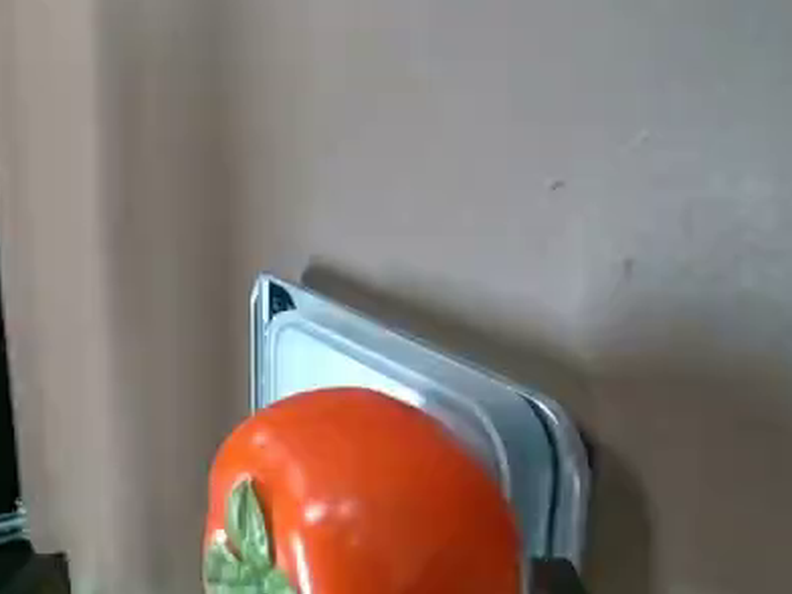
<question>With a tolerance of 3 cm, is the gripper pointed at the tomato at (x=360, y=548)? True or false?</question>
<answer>true</answer>
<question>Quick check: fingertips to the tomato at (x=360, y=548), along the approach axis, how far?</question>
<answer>1.0 cm</answer>
